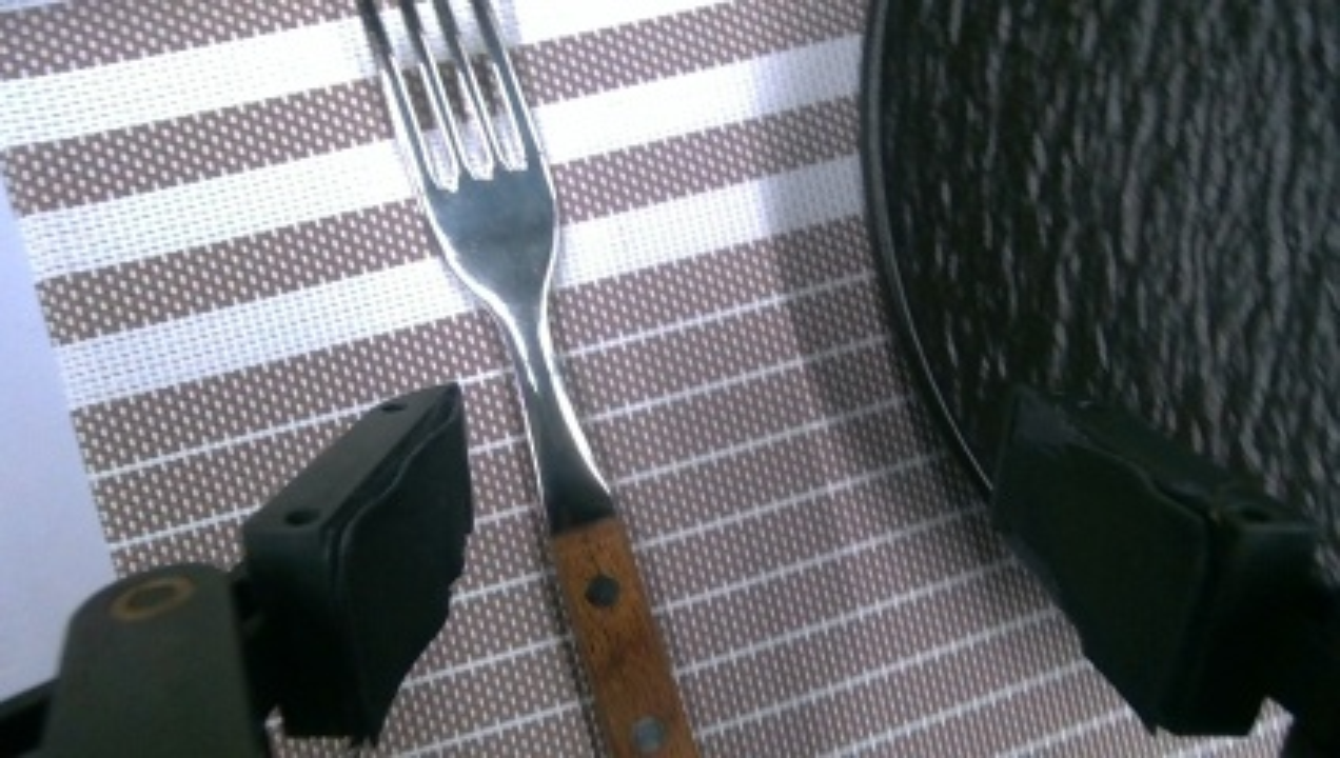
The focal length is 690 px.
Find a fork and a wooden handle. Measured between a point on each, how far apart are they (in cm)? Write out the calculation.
Fork: pixel (485, 197), depth ≈ 12.4 cm
Wooden handle: pixel (639, 709), depth ≈ 11.7 cm
Offset in the image plane ≈ 9.3 cm
Depth offset = 12.4 - 11.7 = 0.7 cm
Total distance = sqrt(offset in the image plane^2 + depth offset^2) = sqrt(9.3^2 + 0.7^2) = 9.3 cm
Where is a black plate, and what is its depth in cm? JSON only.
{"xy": [1101, 140], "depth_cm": 12.7}
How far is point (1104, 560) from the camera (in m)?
0.075
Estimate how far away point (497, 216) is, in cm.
12.4
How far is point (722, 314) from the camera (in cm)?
13.0
